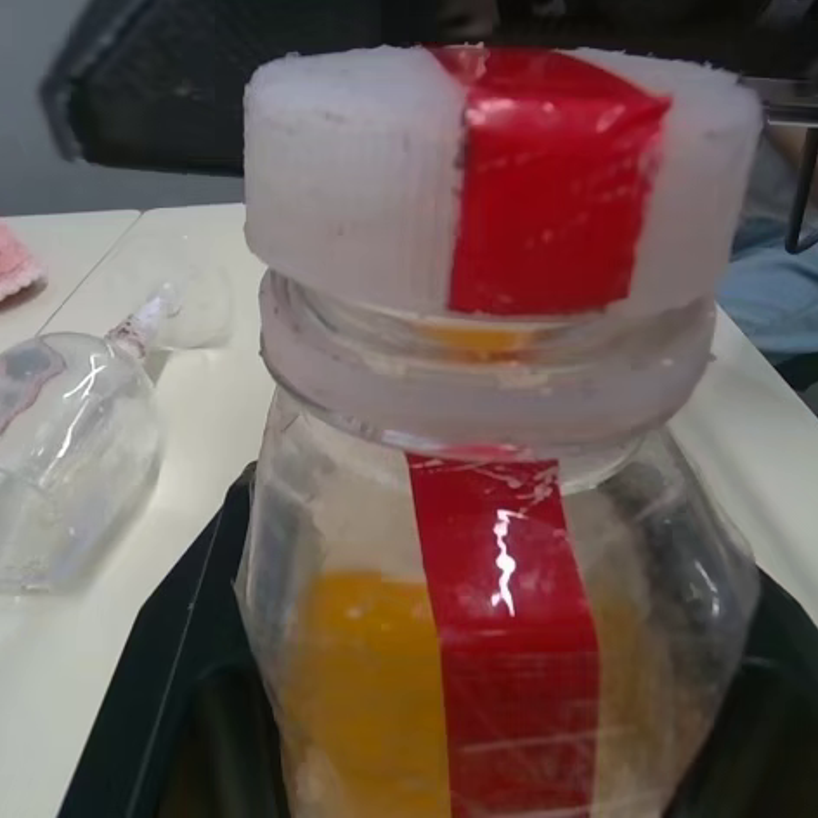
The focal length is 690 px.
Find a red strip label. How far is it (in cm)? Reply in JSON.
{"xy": [560, 149], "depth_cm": 5.7}
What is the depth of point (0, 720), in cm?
20.5
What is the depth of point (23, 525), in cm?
26.3
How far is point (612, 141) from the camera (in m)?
0.06
